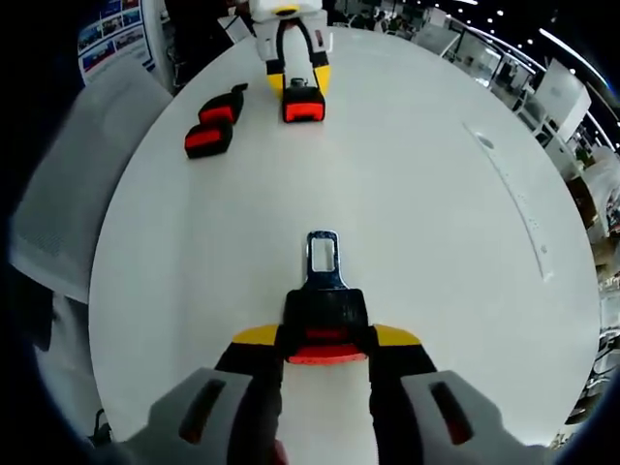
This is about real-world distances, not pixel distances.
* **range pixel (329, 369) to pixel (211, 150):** 22.9 cm
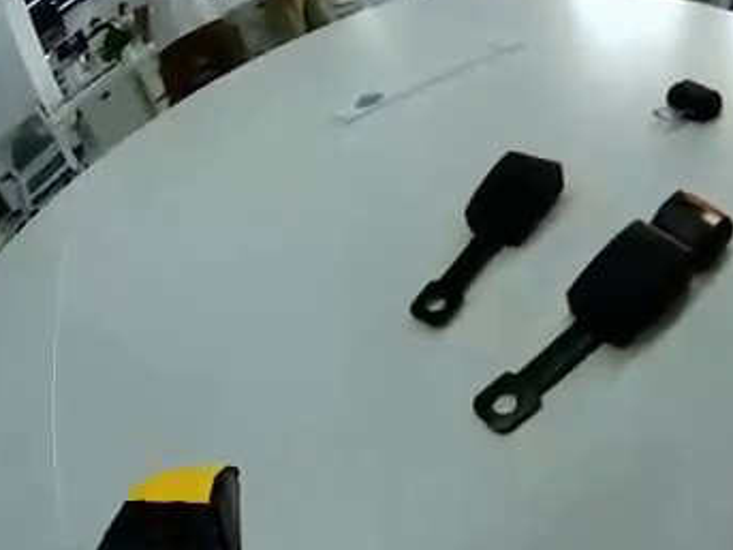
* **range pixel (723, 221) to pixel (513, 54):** 41.8 cm
